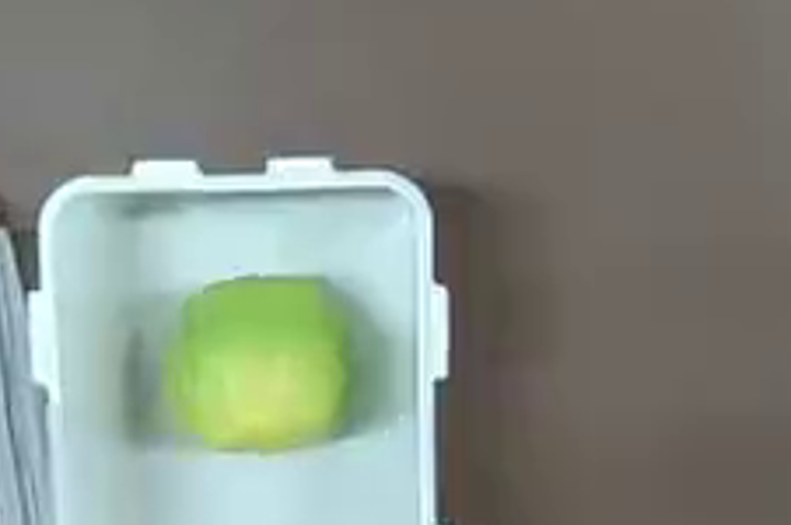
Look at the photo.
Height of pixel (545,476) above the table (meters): 0.000
